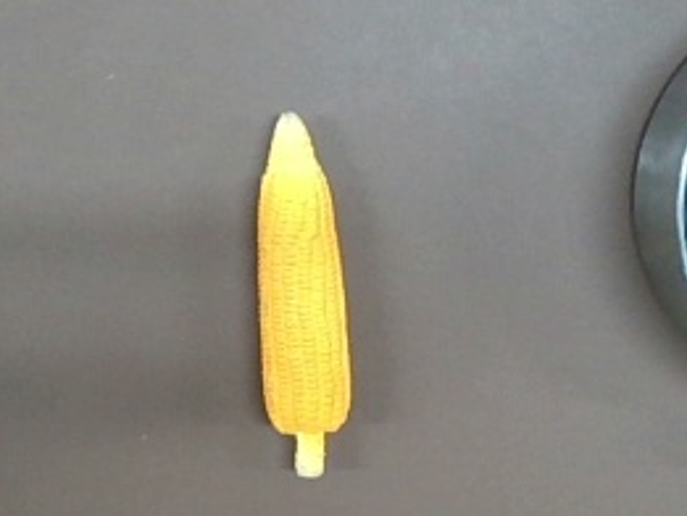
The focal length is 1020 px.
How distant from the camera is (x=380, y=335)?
601mm

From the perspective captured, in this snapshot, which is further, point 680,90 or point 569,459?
point 569,459

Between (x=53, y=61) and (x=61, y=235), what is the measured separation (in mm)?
99

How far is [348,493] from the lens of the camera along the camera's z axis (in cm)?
61.7

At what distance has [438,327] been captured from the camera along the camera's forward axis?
60.1 cm

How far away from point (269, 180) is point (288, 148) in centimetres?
2.0

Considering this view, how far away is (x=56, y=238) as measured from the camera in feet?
1.936

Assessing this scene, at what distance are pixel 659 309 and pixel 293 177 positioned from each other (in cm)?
22.8

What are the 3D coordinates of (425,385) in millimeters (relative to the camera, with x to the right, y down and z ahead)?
(48, 76, 607)

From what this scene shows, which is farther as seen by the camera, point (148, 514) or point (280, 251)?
point (148, 514)

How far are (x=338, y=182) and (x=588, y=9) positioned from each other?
0.169 metres

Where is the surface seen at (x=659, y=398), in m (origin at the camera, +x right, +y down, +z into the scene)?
(0.187, 0.084, 0.609)

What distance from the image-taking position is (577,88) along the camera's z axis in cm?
57.9

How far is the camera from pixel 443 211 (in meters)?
0.590

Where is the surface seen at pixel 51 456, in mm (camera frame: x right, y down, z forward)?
(-178, 121, 611)

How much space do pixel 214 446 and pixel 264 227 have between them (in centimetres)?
14.1

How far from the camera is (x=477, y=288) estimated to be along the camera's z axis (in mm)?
597

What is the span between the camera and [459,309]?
59.9 cm

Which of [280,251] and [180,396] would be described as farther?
[180,396]

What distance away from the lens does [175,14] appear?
22.46 inches

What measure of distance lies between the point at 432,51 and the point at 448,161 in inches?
2.47
